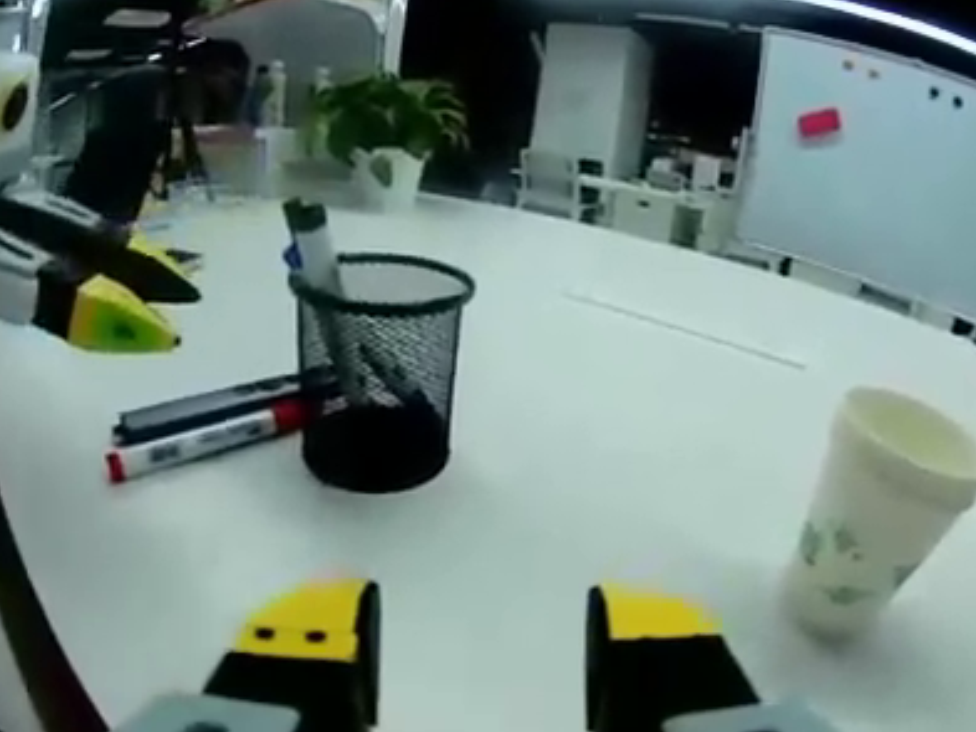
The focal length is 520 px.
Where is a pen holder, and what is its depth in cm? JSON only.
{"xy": [383, 336], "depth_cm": 21.1}
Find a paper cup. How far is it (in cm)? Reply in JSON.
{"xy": [902, 470], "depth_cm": 13.0}
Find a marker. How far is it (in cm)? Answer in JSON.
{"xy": [257, 428], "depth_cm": 26.2}
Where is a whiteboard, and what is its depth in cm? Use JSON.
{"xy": [925, 199], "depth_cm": 89.9}
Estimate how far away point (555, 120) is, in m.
5.649
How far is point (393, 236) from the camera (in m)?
0.834
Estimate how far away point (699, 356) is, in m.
0.478
